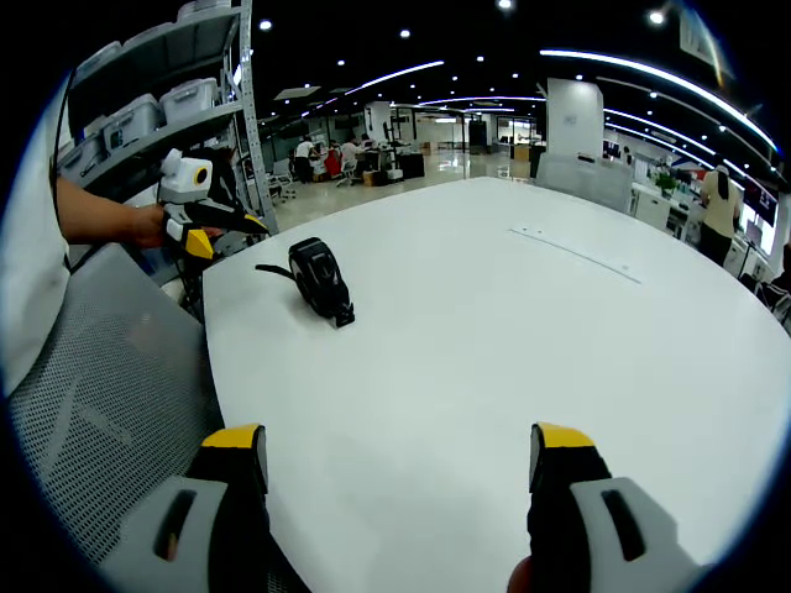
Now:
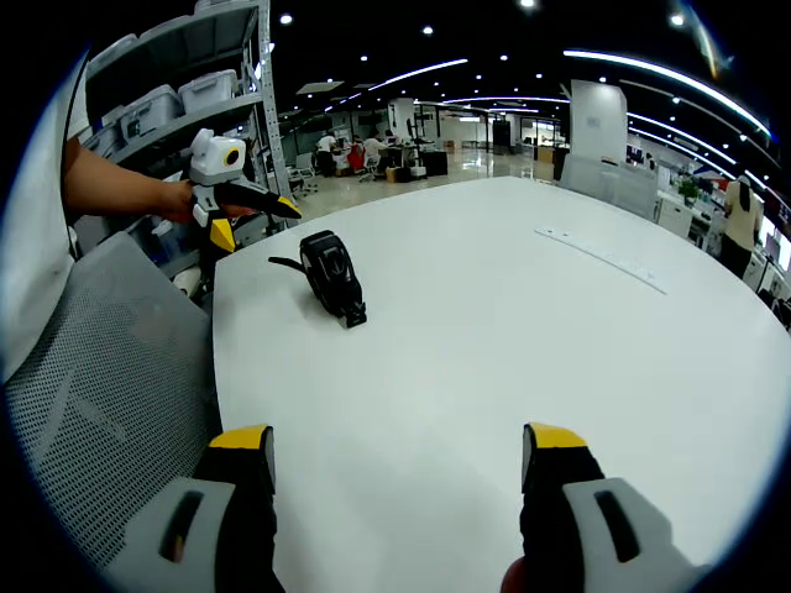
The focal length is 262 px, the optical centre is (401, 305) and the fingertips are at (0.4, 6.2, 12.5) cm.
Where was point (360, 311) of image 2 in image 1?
[349, 312]
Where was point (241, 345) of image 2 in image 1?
[234, 350]
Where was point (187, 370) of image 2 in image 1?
[184, 376]
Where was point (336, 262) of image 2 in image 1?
[325, 267]
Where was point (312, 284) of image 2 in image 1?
[301, 289]
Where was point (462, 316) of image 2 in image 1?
[445, 314]
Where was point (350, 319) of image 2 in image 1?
[339, 319]
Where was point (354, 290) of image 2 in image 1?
[341, 293]
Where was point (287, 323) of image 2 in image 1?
[278, 326]
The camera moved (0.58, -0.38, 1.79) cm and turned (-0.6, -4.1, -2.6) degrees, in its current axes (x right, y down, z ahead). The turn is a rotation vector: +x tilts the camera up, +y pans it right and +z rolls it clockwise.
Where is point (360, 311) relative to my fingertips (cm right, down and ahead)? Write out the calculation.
Match in image 1: (349, 312)
Lens distortion: small
Without the rotation = (349, 312) rotated by (0.6, 4.1, 2.6) degrees = (368, 307)
Parallax in x = 368 - 360 = 8 px, too small to triangulate
Estimated depth ≈ 27.5 cm
Right of the camera = (x - centre x) * depth / focal length = (360 - 401) * 27.5 / 262 = -4.3 cm
Down from the camera = (y - centre y) * depth / focal length = (311 - 305) * 27.5 / 262 = 0.6 cm
From the fingertips = (right, down, depth) - fingertips = (-4.3, 0.6, 27.5) - (0.4, 6.2, 12.5) = (-4.7, -5.6, 15.0) cm
If I closed now, would that point be between the fingertips? no
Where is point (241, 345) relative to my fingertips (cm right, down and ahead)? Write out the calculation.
Match in image 1: (234, 350)
Lens distortion: too large to triangulate
Estimated depth ≈ 26.4 cm
Right of the camera ≈ -18.7 cm
Down from the camera ≈ 4.6 cm
From the fingertips = (right, down, depth) - fingertips = (-18.7, 4.6, 26.4) - (0.4, 6.2, 12.5) = (-19.1, -1.6, 13.9) cm
If I closed now, would that point be between the fingertips? no
